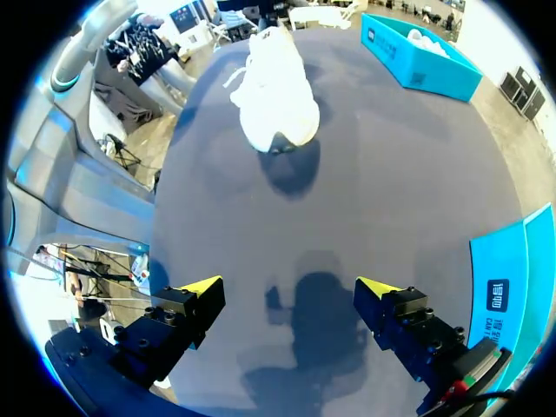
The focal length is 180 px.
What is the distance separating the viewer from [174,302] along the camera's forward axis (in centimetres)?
6.0

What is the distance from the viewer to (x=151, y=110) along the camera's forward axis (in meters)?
1.686

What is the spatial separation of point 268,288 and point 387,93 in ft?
1.620

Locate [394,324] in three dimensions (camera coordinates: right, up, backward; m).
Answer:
(0.045, -0.048, -0.058)

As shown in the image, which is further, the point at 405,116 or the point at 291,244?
the point at 405,116

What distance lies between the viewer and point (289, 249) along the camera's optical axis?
0.266 meters

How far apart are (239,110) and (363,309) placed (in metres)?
0.443

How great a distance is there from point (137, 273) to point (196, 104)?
91.4 centimetres

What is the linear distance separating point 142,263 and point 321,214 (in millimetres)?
1024

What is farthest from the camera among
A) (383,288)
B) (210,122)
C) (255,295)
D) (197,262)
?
(210,122)

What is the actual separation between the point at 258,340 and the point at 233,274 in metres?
0.115

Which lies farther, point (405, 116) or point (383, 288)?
point (405, 116)

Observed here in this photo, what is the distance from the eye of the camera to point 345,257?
25.0 cm

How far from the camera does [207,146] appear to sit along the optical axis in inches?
13.98

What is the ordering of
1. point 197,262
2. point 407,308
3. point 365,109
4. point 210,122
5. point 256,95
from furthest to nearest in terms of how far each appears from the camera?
point 210,122
point 365,109
point 197,262
point 256,95
point 407,308

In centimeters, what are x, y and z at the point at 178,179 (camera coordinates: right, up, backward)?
(-24.5, 7.5, -34.3)

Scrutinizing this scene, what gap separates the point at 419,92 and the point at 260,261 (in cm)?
56.8

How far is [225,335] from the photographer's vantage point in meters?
0.240

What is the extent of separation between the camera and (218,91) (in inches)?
16.57

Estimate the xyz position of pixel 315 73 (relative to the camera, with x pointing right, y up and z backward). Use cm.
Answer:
(6.8, 37.5, -38.0)

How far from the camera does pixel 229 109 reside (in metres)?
0.380

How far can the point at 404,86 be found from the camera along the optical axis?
12.86 inches

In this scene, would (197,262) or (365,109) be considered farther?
(365,109)
